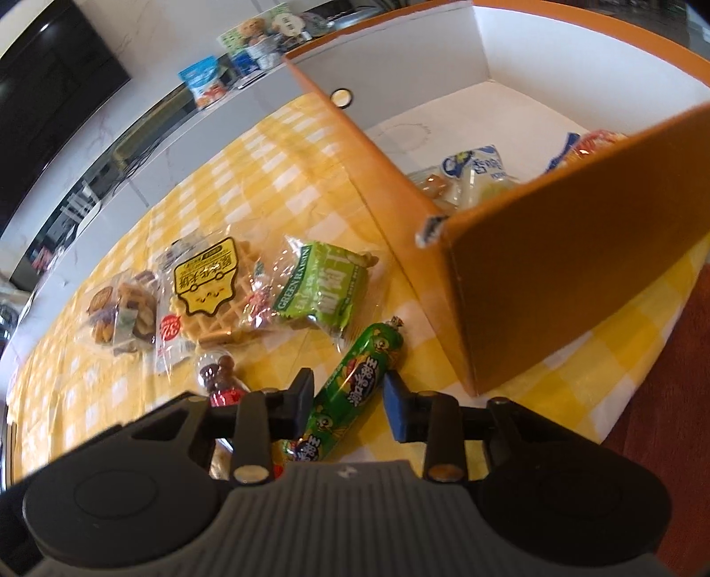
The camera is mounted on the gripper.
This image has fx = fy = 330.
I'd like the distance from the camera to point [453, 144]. About 25.4 centimetres
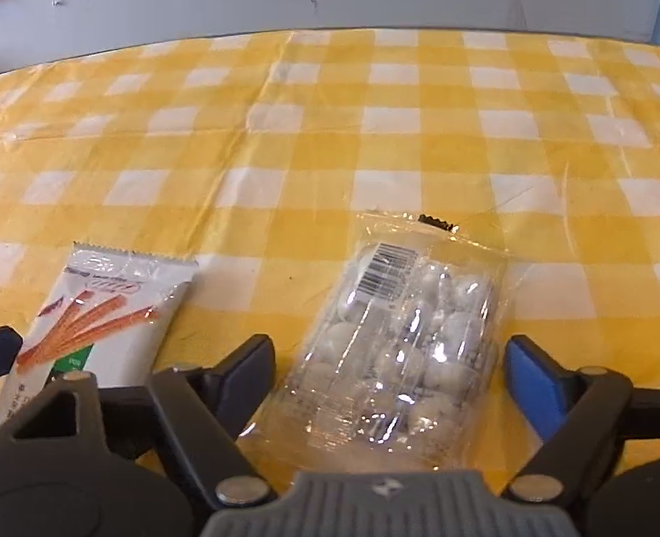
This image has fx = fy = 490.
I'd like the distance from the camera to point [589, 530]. About 4.6 centimetres
